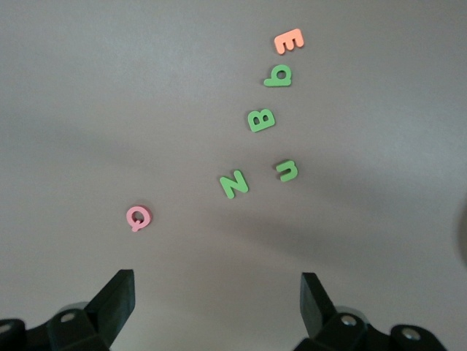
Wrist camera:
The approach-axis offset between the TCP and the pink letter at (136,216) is 9 inches.
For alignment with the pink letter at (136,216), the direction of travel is left.
